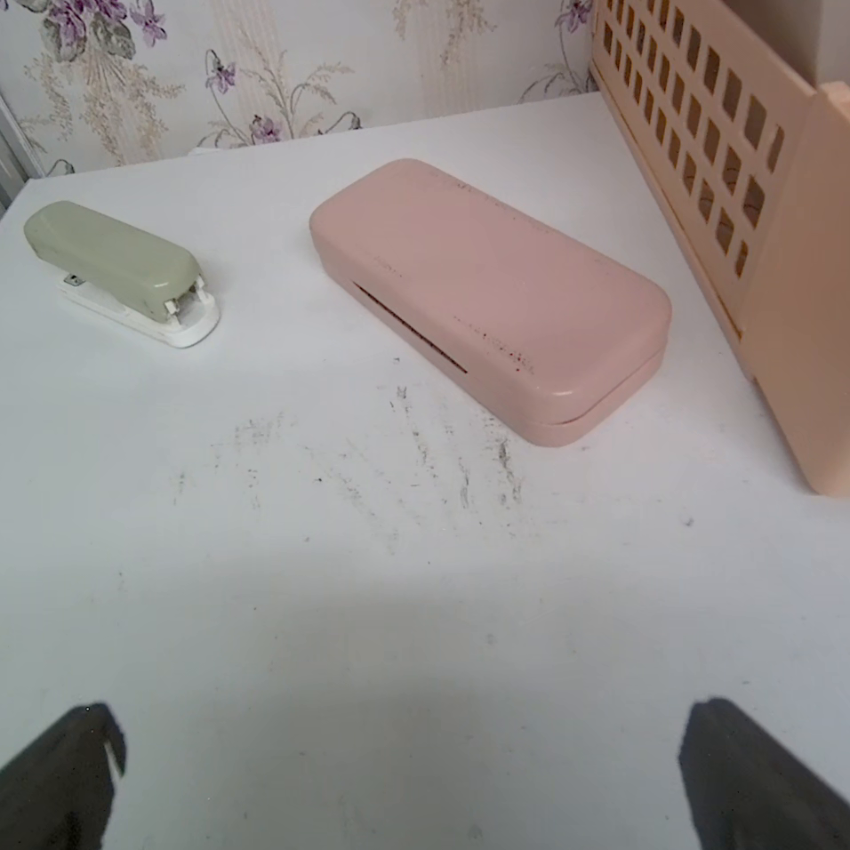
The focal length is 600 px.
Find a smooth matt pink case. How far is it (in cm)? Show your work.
Pixel: (484, 282)
Edge pixels: (428, 360), (542, 222)
Size in pixels = √((542 - 428)² + (360 - 222)²) = 179 px
Physical size ≈ 7.2 cm
Depth = focal length × physical size / size in pixels = 600 × 7.2 / 179 = 24.1 cm
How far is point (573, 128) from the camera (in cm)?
35.4
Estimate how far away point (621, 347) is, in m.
0.205
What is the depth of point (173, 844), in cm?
15.7
